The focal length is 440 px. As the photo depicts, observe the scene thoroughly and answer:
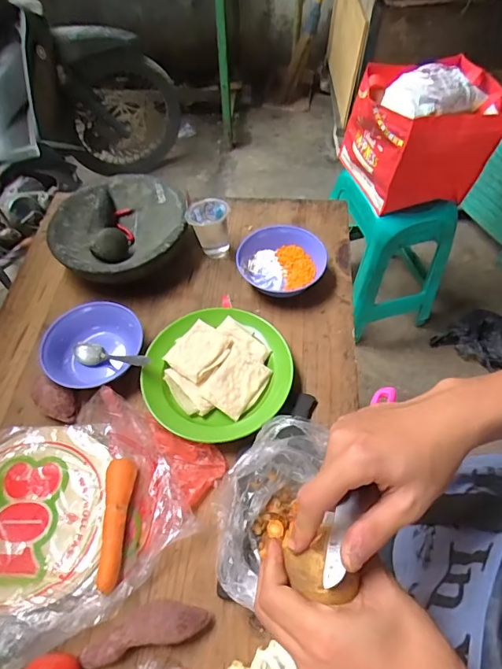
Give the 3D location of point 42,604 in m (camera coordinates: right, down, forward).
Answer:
(-0.243, 0.313, 0.509)

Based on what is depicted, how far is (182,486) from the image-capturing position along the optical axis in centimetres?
57.8

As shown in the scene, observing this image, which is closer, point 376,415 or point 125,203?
point 376,415

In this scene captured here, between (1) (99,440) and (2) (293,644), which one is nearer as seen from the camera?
(2) (293,644)

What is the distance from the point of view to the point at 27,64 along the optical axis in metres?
2.008

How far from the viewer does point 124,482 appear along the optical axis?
56.1 cm

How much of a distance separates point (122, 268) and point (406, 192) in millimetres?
939

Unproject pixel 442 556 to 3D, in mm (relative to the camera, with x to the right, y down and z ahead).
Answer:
(165, 191, 377)

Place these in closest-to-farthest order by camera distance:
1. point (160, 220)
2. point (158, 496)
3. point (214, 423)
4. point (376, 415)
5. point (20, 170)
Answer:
1. point (376, 415)
2. point (158, 496)
3. point (214, 423)
4. point (160, 220)
5. point (20, 170)

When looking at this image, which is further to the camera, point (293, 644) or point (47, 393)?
point (47, 393)

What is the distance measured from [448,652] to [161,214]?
2.616 feet

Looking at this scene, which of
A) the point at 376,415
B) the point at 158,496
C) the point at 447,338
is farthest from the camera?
the point at 447,338

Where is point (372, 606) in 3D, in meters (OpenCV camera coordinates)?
(0.074, 0.167, 0.268)

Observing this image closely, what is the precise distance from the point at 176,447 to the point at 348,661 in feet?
1.306

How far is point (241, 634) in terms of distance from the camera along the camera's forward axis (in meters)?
0.485

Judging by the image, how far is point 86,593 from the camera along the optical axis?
1.705 feet

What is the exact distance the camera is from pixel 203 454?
0.599 metres

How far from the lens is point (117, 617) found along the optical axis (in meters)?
0.477

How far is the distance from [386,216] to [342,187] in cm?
36.8

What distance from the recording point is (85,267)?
75.0 cm

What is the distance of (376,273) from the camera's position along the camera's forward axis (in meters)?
1.483

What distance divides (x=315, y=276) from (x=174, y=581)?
503mm

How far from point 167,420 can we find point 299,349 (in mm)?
236
